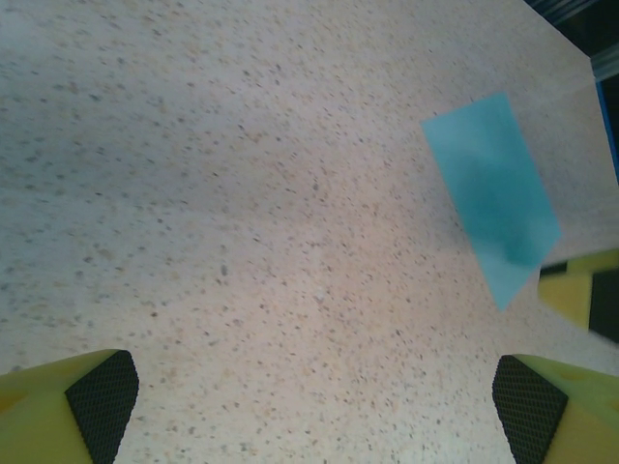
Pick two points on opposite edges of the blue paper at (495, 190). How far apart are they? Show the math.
True size ≈ 18.9 cm
Edge pixels: (462, 107), (530, 274)
Apparent size = √((530 − 462)² + (274 − 107)²) = 180 px
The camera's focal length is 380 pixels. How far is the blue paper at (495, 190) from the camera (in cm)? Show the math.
Distance from the camera = focal length × true size ÷ apparent size = 380 × 18.9 ÷ 180 = 39.9 cm
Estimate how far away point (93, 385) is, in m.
0.077
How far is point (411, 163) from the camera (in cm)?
31.4
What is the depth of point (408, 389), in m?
0.262
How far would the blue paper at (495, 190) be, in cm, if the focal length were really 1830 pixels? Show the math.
Distance from the camera = focal length × true size ÷ apparent size = 1830 × 18.9 ÷ 180 = 192.2 cm
